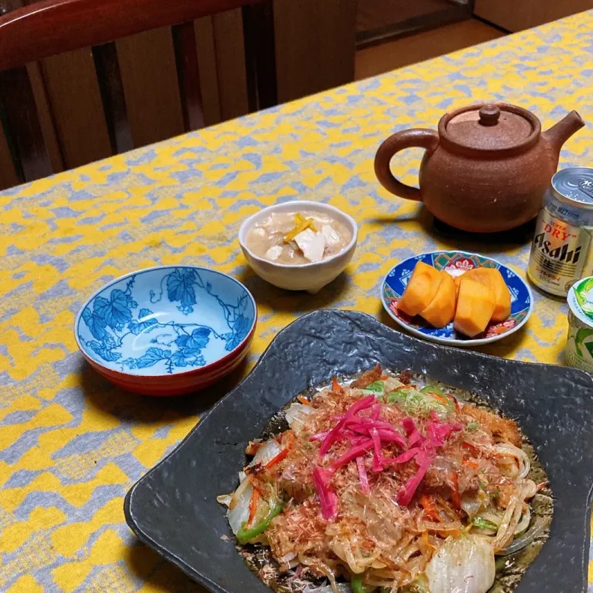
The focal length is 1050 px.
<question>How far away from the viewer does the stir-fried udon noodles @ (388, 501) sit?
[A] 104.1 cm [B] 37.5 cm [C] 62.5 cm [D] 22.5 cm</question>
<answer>C</answer>
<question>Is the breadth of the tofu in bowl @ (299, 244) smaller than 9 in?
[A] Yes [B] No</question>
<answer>A</answer>
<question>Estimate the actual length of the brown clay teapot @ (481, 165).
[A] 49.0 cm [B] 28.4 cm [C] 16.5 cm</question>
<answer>C</answer>
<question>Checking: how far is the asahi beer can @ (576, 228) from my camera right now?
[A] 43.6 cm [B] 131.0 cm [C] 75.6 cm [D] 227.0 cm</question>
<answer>C</answer>
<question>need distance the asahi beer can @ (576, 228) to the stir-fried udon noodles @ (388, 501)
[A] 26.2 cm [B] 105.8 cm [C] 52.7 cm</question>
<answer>A</answer>
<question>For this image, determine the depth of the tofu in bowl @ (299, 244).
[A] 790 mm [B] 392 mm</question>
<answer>A</answer>
